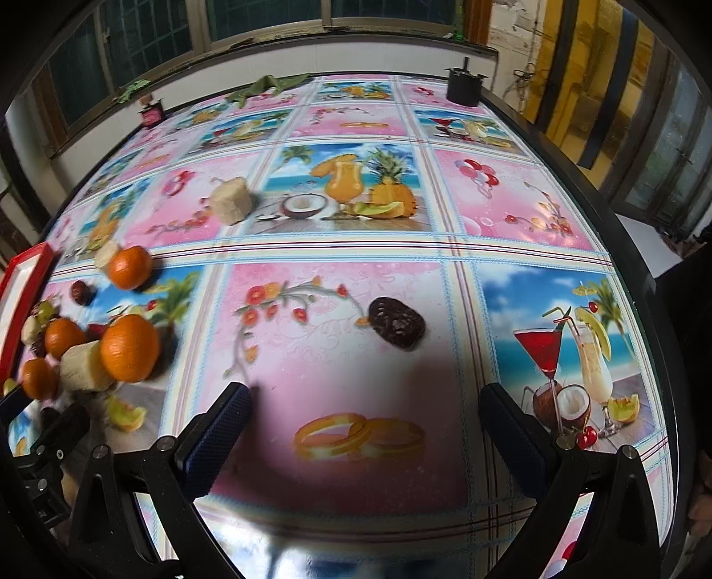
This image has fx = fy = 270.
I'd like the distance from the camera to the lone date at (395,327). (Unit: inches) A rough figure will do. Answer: 5 in
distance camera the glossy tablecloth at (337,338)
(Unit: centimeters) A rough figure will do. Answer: 13 cm
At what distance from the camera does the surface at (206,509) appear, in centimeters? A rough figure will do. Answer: 8 cm
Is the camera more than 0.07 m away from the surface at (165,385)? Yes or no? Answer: yes
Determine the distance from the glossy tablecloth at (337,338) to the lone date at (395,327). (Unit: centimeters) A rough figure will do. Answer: 3 cm
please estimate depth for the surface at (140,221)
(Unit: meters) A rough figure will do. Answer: 0.19 m
